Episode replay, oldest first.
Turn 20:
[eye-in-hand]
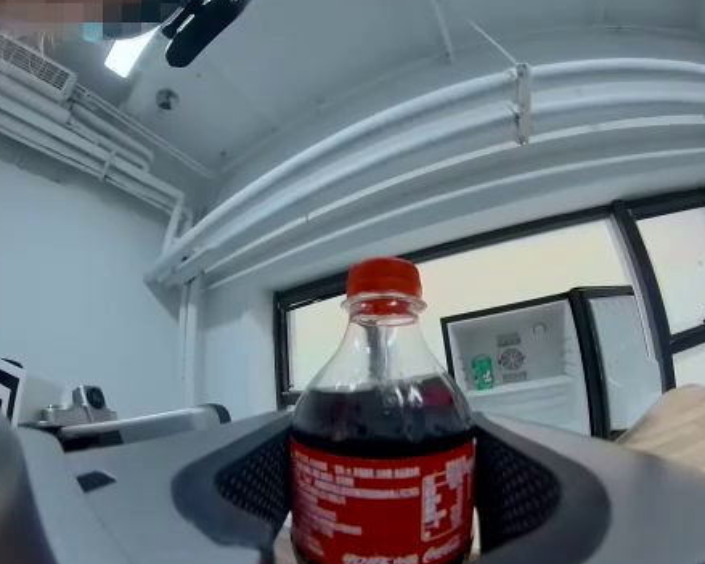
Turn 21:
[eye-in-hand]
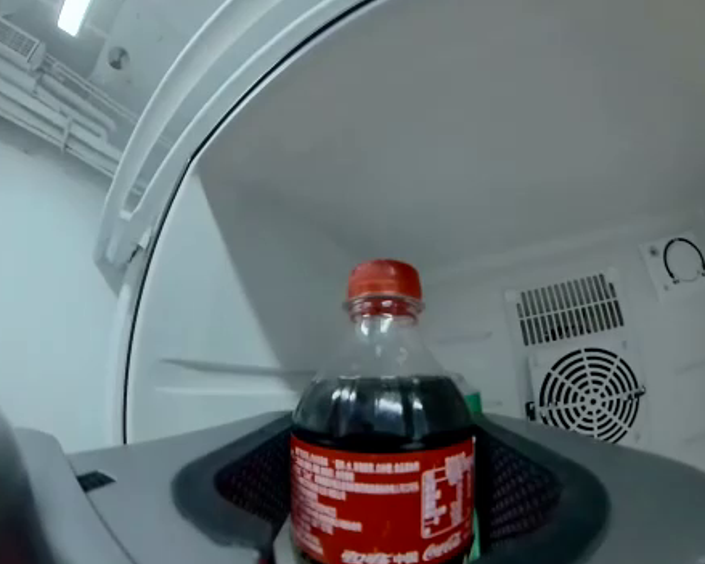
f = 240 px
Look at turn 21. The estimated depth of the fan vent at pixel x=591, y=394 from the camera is eleven centimetres.
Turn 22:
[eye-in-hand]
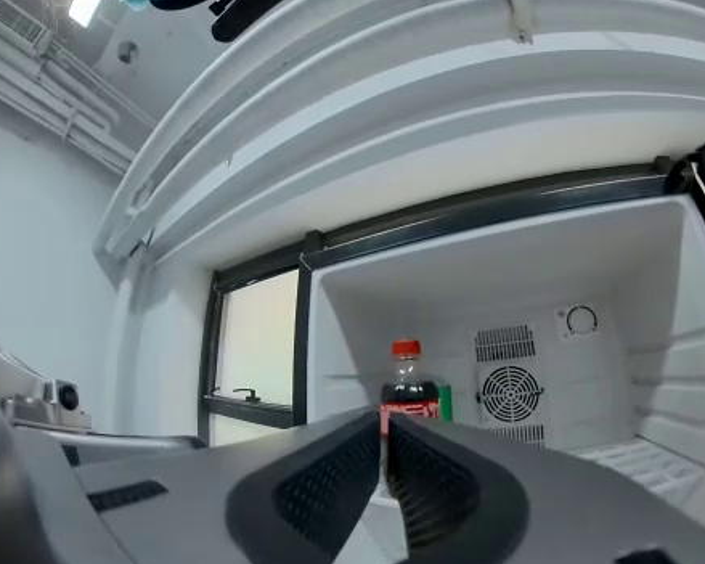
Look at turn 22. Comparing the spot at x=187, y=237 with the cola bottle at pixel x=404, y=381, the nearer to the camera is the cola bottle at pixel x=404, y=381.
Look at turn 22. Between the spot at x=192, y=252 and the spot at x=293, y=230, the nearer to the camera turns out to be the spot at x=293, y=230.
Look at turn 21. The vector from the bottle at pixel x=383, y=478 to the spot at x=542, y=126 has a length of fifteen centimetres.
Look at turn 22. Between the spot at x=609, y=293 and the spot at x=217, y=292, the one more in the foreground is the spot at x=609, y=293.
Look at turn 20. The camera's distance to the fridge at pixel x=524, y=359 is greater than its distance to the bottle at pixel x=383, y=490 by sixty-six centimetres.
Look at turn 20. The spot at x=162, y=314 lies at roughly two hundred three centimetres from the camera.
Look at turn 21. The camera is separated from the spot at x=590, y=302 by fourteen centimetres.
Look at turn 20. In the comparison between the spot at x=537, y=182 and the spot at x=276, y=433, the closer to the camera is the spot at x=276, y=433.
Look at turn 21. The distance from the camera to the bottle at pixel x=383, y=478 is five centimetres.
